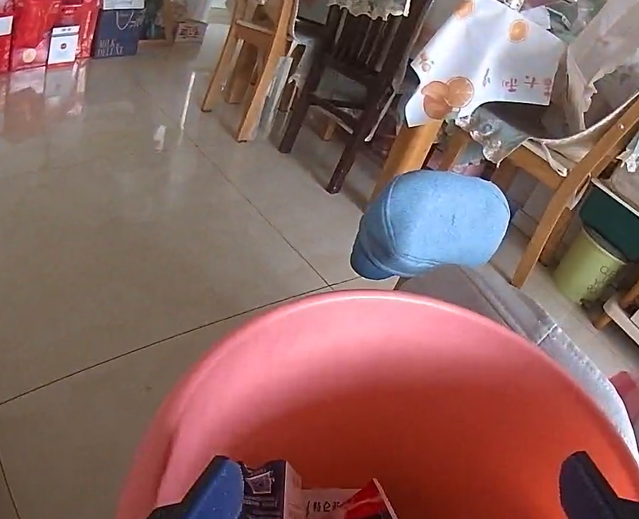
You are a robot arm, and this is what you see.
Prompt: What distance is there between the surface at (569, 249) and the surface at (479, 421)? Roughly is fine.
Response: The actual distance between the surface at (569, 249) and the surface at (479, 421) is close to 1.5 m.

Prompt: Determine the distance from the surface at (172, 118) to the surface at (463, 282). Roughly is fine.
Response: The 3D distance between the surface at (172, 118) and the surface at (463, 282) comes to 1.6 m.

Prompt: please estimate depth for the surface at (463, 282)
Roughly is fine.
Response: The surface at (463, 282) is at a depth of 0.3 m.

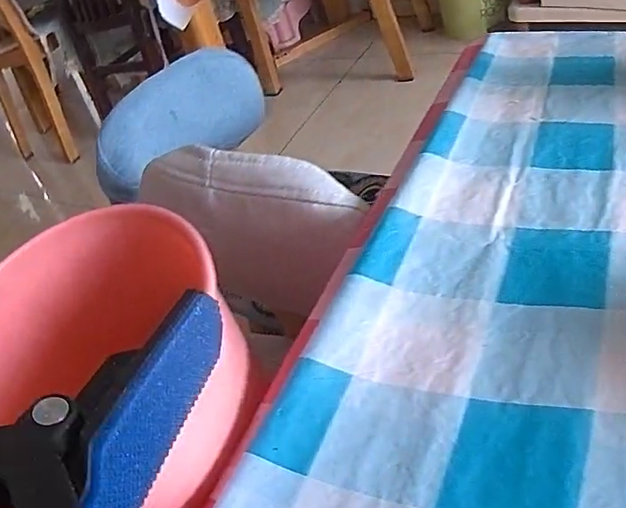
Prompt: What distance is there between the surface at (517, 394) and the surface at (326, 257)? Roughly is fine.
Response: The actual distance between the surface at (517, 394) and the surface at (326, 257) is close to 0.2 m.

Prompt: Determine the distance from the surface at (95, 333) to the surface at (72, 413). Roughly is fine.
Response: The 3D distance between the surface at (95, 333) and the surface at (72, 413) comes to 0.3 m.

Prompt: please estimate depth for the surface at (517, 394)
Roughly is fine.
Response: The surface at (517, 394) is at a depth of 0.2 m.

